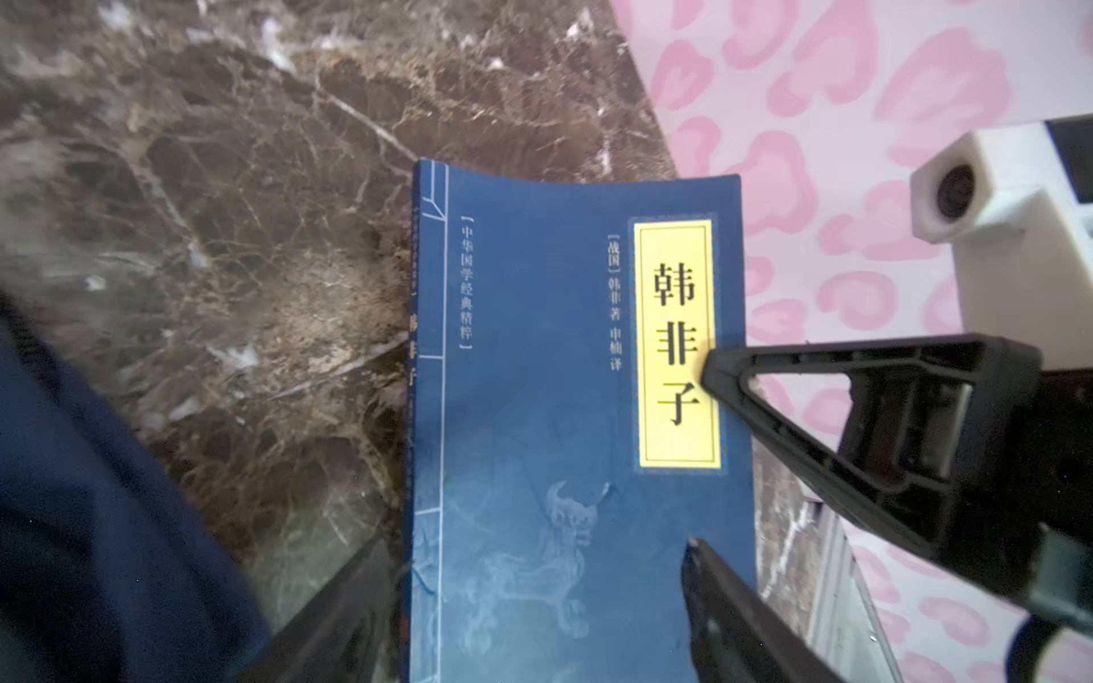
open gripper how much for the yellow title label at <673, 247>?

3.1 centimeters

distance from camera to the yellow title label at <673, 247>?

15.4 centimeters

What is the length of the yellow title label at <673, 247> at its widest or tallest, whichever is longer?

9.1 centimeters

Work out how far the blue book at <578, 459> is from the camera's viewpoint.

14.4 centimeters

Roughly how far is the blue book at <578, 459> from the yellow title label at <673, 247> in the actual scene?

8.7 centimeters

